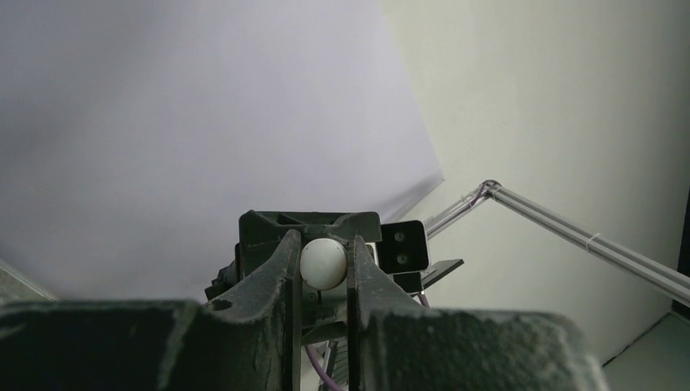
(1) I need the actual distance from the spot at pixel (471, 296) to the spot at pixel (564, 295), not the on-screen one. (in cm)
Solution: 54.5
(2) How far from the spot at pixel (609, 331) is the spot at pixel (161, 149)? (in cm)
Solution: 231.4
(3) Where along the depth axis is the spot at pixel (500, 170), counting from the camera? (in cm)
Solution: 114.4
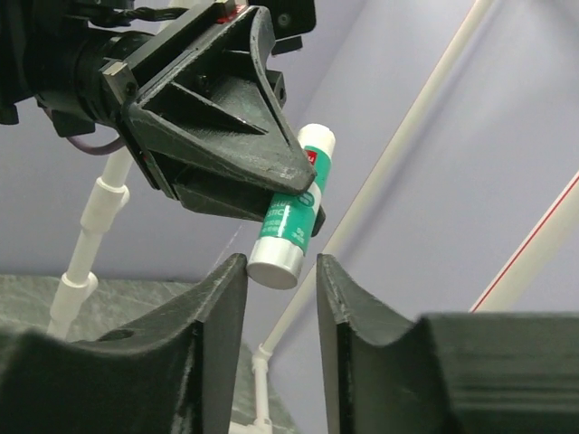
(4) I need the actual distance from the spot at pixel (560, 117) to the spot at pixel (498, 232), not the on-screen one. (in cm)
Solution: 18.4
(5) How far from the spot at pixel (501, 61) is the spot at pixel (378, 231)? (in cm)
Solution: 34.5
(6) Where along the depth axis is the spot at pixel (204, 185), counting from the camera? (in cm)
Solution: 19.0
